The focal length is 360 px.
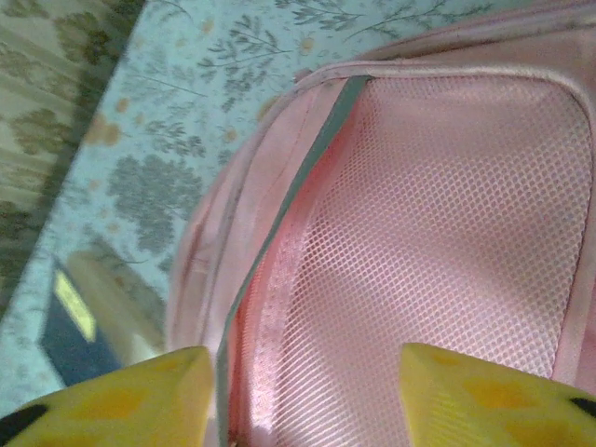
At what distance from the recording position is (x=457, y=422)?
62 millimetres

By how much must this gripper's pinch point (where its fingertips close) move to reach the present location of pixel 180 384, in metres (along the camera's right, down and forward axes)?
(-0.026, -0.003, -0.020)

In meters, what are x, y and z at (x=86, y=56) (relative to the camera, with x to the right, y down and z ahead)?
(-0.300, -0.233, 0.502)

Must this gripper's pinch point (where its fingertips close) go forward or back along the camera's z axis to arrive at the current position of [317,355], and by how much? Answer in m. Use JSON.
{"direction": "forward", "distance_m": 0.065}

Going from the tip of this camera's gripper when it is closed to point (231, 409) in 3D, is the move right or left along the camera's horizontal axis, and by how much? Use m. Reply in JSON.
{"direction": "left", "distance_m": 0.035}

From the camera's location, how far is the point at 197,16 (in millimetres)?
408

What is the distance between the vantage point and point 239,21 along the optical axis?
1.229 ft

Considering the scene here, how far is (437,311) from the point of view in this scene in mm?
141

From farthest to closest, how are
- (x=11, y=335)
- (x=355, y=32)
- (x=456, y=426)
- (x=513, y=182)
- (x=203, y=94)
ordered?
(x=11, y=335) > (x=203, y=94) > (x=355, y=32) > (x=513, y=182) > (x=456, y=426)

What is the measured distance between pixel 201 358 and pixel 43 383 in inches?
18.55

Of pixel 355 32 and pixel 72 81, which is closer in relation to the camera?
pixel 355 32

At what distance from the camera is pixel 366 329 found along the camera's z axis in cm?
15.1

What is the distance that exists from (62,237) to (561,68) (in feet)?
1.718

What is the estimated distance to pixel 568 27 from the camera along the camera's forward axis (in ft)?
0.498

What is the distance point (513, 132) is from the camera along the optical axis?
14.5 cm

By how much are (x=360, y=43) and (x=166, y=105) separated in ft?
0.748

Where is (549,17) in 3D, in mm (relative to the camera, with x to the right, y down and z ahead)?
(109, -90, 157)

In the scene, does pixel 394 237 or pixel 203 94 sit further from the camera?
pixel 203 94

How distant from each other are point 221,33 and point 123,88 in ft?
0.515

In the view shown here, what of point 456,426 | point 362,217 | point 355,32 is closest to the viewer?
point 456,426

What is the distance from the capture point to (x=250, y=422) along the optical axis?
0.168 metres

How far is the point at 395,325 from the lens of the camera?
0.147 metres

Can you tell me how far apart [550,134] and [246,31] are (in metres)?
0.320

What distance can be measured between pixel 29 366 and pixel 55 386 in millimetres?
63

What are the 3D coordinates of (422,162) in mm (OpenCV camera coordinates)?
(53, -27, 159)

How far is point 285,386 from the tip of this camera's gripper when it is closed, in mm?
80

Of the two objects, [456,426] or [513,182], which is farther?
[513,182]
